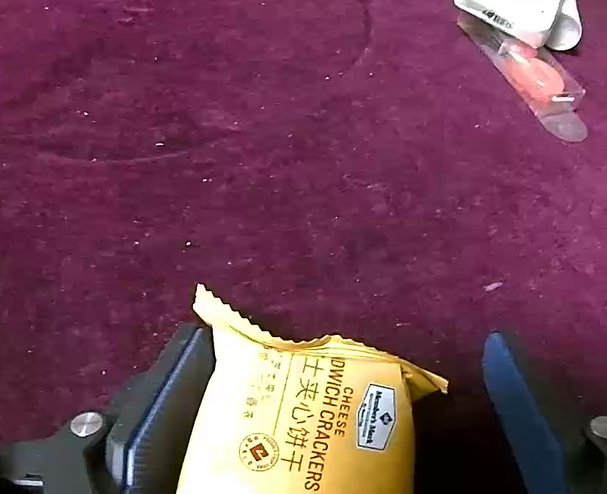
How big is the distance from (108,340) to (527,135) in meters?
0.186

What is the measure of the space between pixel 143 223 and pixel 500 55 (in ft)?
0.625

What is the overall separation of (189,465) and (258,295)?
60 mm

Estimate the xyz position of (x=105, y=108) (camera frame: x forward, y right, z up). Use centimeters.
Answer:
(17.8, -8.9, 5.9)

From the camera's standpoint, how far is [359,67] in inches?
7.80

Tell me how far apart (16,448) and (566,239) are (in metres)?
0.181

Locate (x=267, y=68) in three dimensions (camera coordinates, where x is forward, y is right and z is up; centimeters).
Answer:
(19.5, -1.8, 8.2)

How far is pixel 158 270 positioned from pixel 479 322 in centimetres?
10.2

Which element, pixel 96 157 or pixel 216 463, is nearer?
pixel 216 463

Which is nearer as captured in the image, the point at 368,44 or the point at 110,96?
the point at 110,96

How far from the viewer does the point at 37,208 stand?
5.82 inches

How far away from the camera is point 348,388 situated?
96mm

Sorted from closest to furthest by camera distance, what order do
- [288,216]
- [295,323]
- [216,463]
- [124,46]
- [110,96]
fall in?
[216,463]
[295,323]
[288,216]
[110,96]
[124,46]

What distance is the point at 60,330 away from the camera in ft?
0.405

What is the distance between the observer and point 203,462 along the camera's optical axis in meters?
0.084

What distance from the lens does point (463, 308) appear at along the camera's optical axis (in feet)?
0.437

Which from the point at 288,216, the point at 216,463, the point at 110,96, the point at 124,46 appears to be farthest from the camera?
the point at 124,46

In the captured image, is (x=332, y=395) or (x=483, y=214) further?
(x=483, y=214)

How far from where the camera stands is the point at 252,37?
0.209 m

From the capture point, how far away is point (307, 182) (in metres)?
0.158

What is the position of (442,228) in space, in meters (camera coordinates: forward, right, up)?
(0.150, 0.048, 0.006)

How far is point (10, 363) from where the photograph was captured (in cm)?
11.6

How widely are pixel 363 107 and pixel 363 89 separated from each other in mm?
13
